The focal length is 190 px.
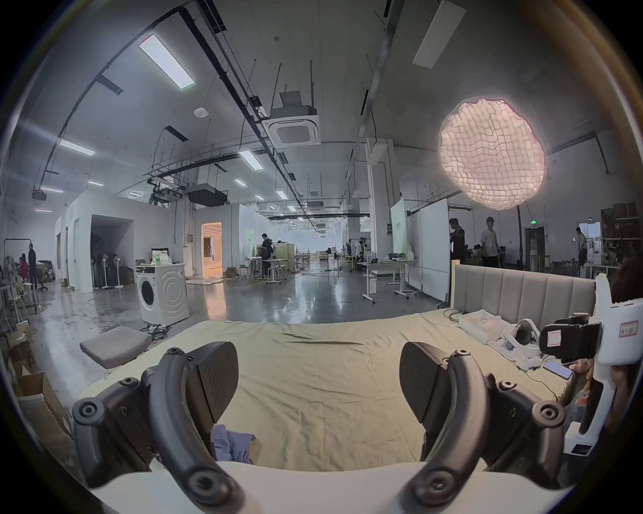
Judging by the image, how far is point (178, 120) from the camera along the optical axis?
11.010 ft

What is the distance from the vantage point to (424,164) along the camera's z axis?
6.30 metres

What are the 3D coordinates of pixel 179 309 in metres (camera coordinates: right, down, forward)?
(-2.016, 0.723, 2.135)

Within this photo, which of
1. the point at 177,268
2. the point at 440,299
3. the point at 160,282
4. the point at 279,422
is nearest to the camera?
the point at 279,422

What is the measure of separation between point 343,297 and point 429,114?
5.73 m

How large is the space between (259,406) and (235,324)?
32.40 inches

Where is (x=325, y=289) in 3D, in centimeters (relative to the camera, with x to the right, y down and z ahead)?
(9.4, 78.2, 458.5)

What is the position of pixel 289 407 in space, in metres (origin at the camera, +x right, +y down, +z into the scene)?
(-0.099, 0.461, 0.463)

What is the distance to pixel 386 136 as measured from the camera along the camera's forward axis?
5.60 meters

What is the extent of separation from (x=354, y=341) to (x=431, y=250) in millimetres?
3033

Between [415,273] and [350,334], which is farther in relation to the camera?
[415,273]

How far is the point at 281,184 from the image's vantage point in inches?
282.22

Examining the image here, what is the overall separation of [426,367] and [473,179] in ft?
5.16

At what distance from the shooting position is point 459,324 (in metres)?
0.91

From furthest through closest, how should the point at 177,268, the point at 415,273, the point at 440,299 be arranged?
the point at 415,273 → the point at 440,299 → the point at 177,268

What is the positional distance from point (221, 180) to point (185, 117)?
3.13 meters

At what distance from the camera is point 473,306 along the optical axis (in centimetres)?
100.4

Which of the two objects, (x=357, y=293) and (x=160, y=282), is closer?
(x=160, y=282)

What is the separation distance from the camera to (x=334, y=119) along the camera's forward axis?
4.80m

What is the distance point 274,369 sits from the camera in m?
0.68

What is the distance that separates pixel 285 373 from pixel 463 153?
1.68 m

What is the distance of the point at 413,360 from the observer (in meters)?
0.09

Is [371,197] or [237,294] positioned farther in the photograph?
[371,197]
